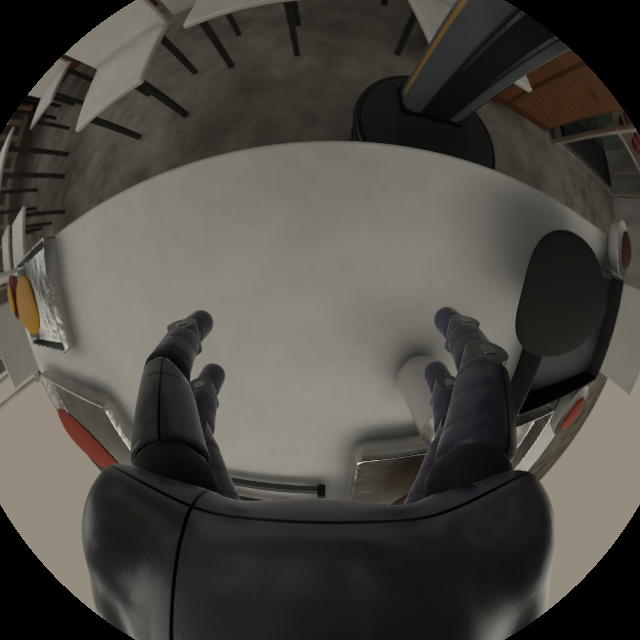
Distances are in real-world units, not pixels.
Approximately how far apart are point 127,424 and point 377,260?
61.9cm

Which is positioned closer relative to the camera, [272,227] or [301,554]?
[301,554]

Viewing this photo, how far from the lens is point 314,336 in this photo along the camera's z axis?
0.26 metres

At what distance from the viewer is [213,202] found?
210 mm

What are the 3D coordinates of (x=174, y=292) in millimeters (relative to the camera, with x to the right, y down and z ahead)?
(-190, -36, 247)

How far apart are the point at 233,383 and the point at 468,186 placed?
404mm

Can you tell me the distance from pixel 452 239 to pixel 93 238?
0.54m

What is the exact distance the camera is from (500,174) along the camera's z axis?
180 mm

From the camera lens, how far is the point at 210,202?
210 millimetres

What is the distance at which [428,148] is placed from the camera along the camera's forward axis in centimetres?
54.1

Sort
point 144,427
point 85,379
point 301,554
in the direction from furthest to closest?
point 85,379 > point 144,427 > point 301,554

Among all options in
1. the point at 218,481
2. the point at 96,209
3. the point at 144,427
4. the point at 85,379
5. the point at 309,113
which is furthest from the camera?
the point at 309,113

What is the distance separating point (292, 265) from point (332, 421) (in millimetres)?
228

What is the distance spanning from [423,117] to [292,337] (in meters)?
0.87

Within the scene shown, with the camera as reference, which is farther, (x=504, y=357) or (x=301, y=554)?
(x=504, y=357)

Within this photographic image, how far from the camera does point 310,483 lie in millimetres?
378

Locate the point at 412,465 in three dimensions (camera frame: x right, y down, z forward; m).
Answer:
(0.183, 0.287, 0.348)

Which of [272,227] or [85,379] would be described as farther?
[85,379]

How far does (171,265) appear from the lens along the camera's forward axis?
0.23m

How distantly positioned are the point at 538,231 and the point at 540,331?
0.17 meters

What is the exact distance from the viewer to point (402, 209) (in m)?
0.21

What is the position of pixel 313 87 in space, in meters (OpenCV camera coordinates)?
(-0.031, -1.109, 0.644)

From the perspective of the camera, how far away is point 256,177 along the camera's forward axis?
201 millimetres
